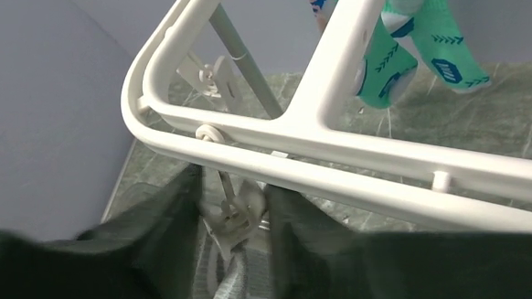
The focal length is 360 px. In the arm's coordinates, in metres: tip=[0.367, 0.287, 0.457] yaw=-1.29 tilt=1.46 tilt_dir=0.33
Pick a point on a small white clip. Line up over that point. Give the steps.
Small white clip: at (235, 218)
Where the gripper would land: (233, 170)
Offset right in the picture ≈ -0.002 m
Offset up in the picture ≈ -0.018 m
Picture right, in the arm's axes = (cos(yaw), sin(yaw)) = (cos(-1.29), sin(-1.29)) = (0.277, -0.961)
Picture up, in the arm's axes = (-sin(yaw), cos(yaw)) = (0.961, 0.277)
Move = offset right * picture right + offset up * picture up = -0.002 * (0.277, -0.961) + (-0.018) * (0.961, 0.277) = (-0.018, -0.003) m
Goal = tip + move = (0.367, 0.287) + (-0.018, -0.003) = (0.349, 0.284) m
Length of the move = sqrt((-0.018)^2 + (-0.003)^2) = 0.018 m
Lined up to begin with (within 0.02 m)? 0.018 < 0.02, so yes
